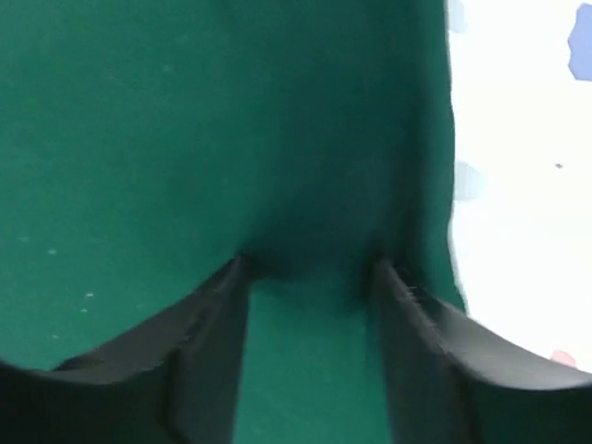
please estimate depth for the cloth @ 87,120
0.122 m.

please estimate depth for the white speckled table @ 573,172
0.132 m.

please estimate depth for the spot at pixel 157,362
0.071 m.

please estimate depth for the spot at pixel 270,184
0.130 m.

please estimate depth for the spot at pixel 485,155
0.130 m.

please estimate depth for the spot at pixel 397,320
0.101 m.

